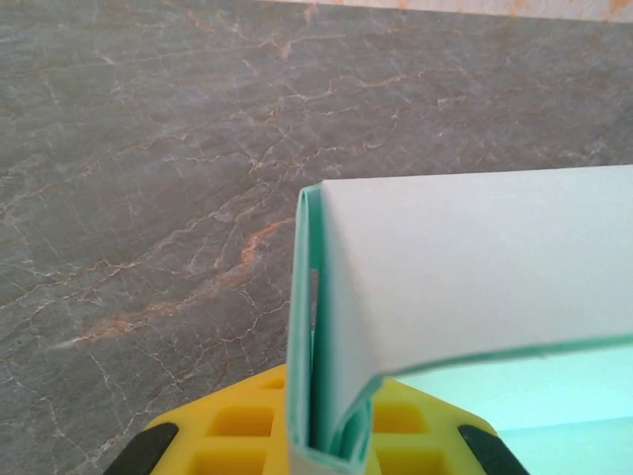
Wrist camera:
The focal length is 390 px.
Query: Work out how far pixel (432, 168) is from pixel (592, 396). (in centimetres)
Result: Roughly 18.5 centimetres.
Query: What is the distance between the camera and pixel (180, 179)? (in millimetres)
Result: 235 millimetres from the camera.
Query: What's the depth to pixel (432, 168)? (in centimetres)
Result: Around 27.9 centimetres.
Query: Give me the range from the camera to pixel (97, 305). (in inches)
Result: Somewhere near 7.3 inches.
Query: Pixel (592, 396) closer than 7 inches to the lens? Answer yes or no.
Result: Yes
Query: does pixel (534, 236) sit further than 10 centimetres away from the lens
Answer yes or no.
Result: No
